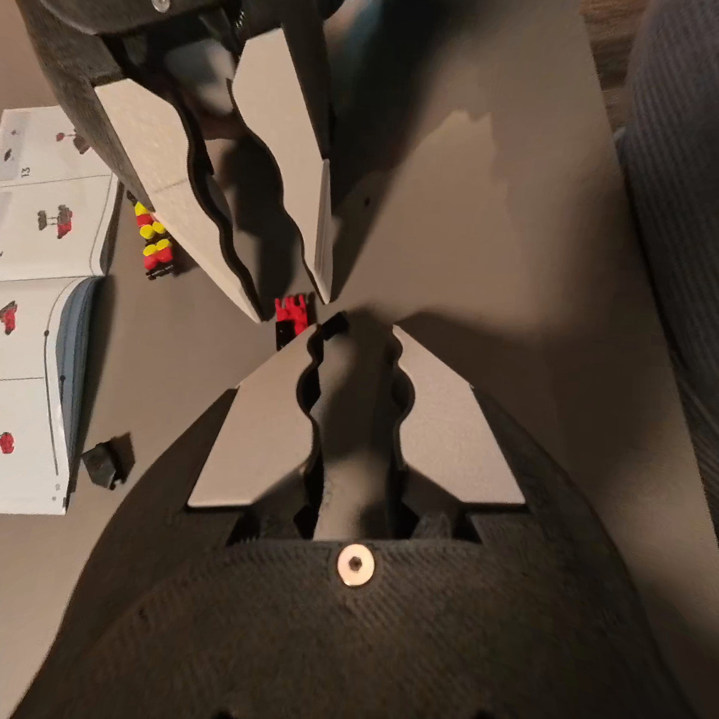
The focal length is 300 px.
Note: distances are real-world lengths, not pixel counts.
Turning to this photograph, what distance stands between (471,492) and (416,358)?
53mm

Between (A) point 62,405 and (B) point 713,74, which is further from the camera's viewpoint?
(A) point 62,405

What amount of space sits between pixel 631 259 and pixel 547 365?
7.0 cm

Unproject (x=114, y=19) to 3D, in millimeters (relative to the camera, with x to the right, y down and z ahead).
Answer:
(-79, -110, 97)

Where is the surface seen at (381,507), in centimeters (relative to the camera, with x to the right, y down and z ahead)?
(1.1, 7.0, 14.2)

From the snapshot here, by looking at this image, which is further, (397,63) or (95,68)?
(397,63)

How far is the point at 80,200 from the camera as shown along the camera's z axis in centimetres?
19.5

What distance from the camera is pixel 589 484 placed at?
135mm

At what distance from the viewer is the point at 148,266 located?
167 millimetres

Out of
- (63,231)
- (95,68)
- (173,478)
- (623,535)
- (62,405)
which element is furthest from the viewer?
(63,231)

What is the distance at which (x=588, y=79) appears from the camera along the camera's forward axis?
174mm

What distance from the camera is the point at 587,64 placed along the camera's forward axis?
0.578ft

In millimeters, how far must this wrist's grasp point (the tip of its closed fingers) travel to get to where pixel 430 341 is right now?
37

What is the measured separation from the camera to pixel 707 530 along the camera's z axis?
0.414 ft

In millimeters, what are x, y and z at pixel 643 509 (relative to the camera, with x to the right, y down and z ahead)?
(123, 65, 130)

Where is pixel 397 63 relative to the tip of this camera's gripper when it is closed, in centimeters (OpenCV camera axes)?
(2.4, -17.3, 4.0)

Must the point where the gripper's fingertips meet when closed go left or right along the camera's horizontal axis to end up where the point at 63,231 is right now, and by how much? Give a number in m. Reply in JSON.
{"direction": "left", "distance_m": 0.187}

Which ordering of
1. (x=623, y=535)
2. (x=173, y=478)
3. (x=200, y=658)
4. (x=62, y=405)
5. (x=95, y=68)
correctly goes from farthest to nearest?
(x=62, y=405), (x=623, y=535), (x=95, y=68), (x=173, y=478), (x=200, y=658)

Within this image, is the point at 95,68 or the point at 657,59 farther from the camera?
the point at 657,59

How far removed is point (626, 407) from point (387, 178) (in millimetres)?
171

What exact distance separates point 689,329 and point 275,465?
6.83 inches

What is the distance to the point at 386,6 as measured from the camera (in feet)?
0.66

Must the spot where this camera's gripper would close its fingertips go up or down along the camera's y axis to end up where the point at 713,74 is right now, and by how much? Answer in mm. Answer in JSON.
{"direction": "up", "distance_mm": 90}

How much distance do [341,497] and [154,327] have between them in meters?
0.14

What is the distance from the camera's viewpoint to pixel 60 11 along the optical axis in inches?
3.74

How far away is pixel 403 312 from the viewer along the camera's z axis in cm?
16.0

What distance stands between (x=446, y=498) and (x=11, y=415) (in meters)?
0.22
